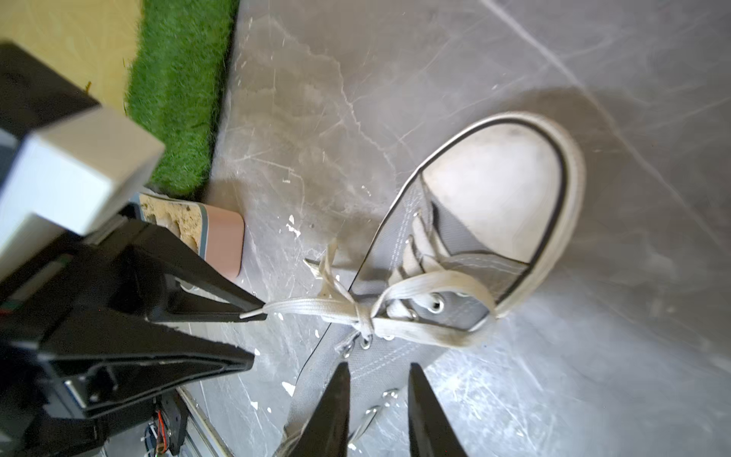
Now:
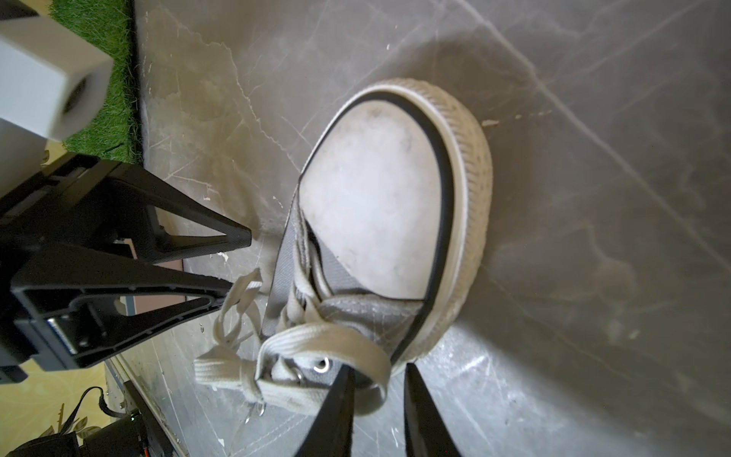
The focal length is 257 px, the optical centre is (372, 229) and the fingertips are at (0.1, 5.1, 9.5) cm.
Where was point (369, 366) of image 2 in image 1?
[487, 304]
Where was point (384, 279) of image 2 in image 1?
[506, 244]
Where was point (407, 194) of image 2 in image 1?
[534, 187]
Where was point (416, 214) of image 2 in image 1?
[539, 201]
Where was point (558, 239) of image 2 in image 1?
[619, 239]
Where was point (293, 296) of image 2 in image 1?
[411, 256]
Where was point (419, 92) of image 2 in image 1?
[547, 124]
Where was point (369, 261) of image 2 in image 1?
[496, 231]
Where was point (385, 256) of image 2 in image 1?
[510, 228]
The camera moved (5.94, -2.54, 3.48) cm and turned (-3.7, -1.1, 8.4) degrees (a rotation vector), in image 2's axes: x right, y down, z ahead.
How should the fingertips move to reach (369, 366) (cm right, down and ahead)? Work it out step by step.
Same point in image 1: (487, 304)
Lens distortion: small
Corrected for the turn = (487, 304) rotated by (3.7, 1.1, -8.4) degrees = (500, 269)
Parallax in x = 500 - 369 = 131 px
Pixels from centre = 500 - 372 = 128 px
Depth = (focal length * move right - pixels from centre * move ahead) / parallax = (257 * 5.94 - 128 * 3.48) / 131 = (1526.58 - 445.44) / 131 = 1081.14 / 131 = 8.3 cm
Right of the camera ≈ -0.1 cm
Down from the camera ≈ 4.1 cm
Offset = (right, down, depth) - fingertips = (-0.1, 4.1, 8.3) - (0.1, 5.1, 9.5) = (-0.2, -1.0, -1.2) cm
Between the fingers? maybe
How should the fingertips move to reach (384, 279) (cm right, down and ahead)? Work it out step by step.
Same point in image 1: (506, 244)
Lens distortion: small
Corrected for the turn = (506, 244) rotated by (3.7, 1.1, -8.4) degrees = (512, 207)
Parallax in x = 512 - 384 = 128 px
Pixels from centre = 512 - 372 = 140 px
Depth = (focal length * move right - pixels from centre * move ahead) / parallax = (257 * 5.94 - 140 * 3.48) / 128 = (1526.58 - 487.2) / 128 = 1039.38 / 128 = 8.1 cm
Right of the camera = (x - centre x) * depth / focal length = (384 - 372) * 8.1 / 257 = 0.4 cm
Down from the camera = (y - centre y) * depth / focal length = (279 - 229) * 8.1 / 257 = 1.6 cm
Offset = (right, down, depth) - fingertips = (0.4, 1.6, 8.1) - (0.1, 5.1, 9.5) = (0.3, -3.5, -1.4) cm
Between the fingers? no
